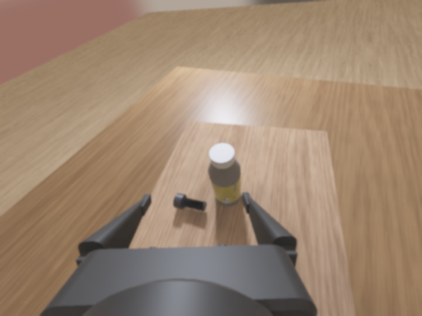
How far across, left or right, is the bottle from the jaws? 3.2 cm right
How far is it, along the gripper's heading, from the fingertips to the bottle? 5.5 cm
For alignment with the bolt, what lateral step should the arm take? 2.1 cm left
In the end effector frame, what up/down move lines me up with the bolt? 6.8 cm down
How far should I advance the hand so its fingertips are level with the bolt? 10.1 cm
